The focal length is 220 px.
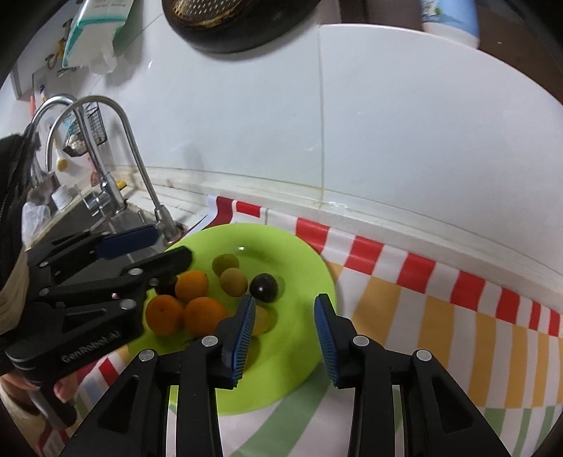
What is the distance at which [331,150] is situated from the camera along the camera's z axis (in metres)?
0.205

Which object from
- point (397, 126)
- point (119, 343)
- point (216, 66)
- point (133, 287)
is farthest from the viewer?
point (216, 66)

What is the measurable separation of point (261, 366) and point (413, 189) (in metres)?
0.213

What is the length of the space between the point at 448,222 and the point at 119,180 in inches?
31.09

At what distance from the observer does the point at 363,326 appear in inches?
7.05

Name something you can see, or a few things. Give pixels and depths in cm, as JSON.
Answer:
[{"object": "striped cloth", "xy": [457, 333], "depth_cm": 15.2}, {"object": "lime green plate", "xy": [302, 351], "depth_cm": 15.4}]

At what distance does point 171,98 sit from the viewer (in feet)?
0.811

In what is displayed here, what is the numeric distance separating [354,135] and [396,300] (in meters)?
0.169

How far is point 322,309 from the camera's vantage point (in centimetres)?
10.2

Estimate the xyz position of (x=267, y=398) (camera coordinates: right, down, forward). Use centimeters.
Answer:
(-1.3, 11.2, 12.6)

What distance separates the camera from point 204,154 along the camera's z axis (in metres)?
0.299

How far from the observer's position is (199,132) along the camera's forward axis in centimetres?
27.2

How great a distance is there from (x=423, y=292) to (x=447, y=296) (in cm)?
3.2

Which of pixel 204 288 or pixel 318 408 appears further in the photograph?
pixel 204 288

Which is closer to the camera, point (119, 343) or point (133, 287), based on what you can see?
point (119, 343)

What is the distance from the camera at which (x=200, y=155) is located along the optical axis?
30.5cm

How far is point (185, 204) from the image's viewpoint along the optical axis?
362 mm

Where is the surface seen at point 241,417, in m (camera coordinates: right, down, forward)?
(-0.034, 0.138, 0.127)
